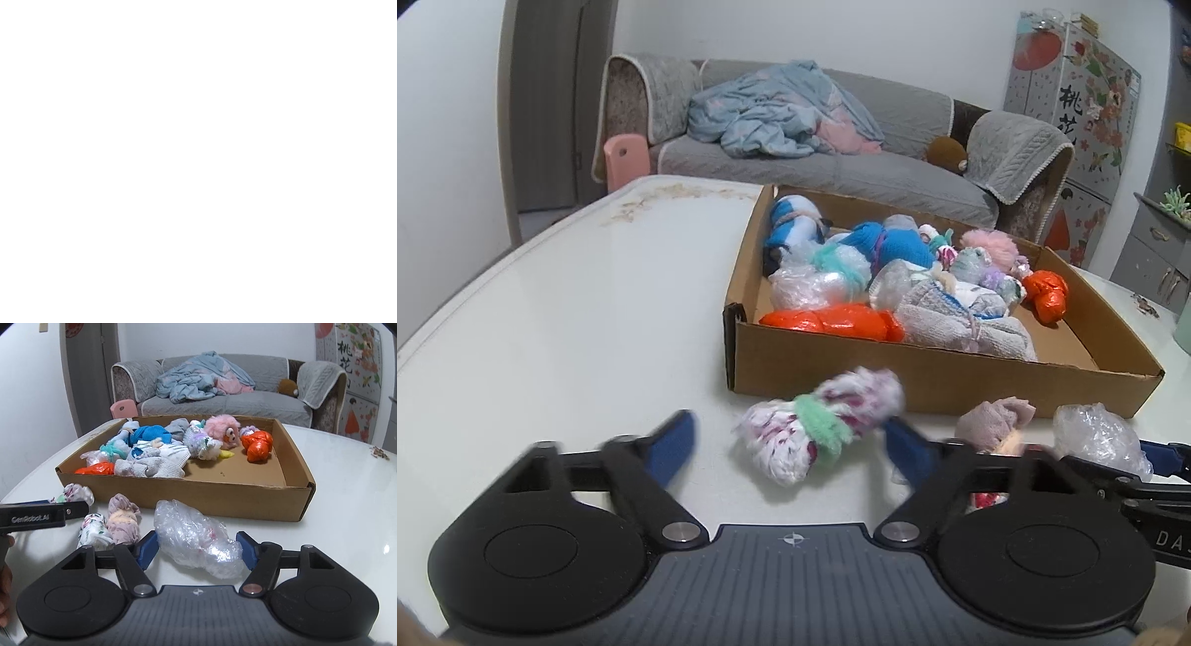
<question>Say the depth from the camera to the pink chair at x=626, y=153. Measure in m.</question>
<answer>0.907</answer>
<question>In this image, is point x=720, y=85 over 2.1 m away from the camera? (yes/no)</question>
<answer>no</answer>
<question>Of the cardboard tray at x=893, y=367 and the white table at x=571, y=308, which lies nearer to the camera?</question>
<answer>cardboard tray</answer>
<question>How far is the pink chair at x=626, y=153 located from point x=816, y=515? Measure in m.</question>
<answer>1.092</answer>
